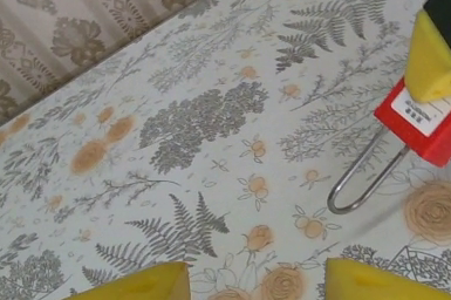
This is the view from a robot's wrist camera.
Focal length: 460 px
left or right of the gripper, the red padlock at x=437, y=118?
[A] left
[B] right
=> B
what's the forward distance to the red padlock at x=437, y=118 from the fingertips along the tool axis
[A] 21.6 centimeters
[B] 11.3 centimeters
=> B
